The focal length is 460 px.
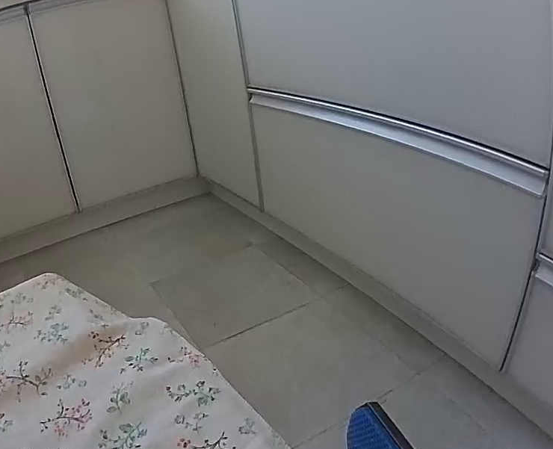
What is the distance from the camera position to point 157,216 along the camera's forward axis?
4.730 feet

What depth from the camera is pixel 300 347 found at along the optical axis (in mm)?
871

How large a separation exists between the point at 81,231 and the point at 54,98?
16.96 inches

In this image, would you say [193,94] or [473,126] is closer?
[473,126]

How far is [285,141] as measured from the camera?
1.012 metres

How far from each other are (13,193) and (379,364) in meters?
1.072

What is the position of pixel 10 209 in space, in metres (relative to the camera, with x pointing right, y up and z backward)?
(-0.764, 0.061, -1.181)

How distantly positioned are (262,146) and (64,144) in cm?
58.2

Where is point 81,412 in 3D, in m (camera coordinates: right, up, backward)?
(-0.189, -0.187, -0.400)

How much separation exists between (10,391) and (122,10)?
1.124 m

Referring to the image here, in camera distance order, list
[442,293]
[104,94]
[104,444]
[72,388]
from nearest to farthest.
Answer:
[104,444]
[72,388]
[442,293]
[104,94]

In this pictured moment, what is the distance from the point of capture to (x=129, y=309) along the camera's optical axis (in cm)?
100.7

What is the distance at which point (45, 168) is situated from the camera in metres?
1.210

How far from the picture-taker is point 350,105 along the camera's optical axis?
79.4 cm

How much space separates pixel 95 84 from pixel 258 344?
2.834 ft

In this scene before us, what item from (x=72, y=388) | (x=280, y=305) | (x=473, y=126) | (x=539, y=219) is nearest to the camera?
(x=72, y=388)

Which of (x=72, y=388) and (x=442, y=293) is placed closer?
(x=72, y=388)

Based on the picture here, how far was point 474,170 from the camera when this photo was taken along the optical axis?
0.613 metres

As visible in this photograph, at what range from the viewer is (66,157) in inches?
48.65

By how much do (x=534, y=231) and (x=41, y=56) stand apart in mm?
1209

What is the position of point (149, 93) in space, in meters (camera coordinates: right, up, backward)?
(-0.365, 0.401, -1.314)

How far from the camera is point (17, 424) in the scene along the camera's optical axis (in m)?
0.379
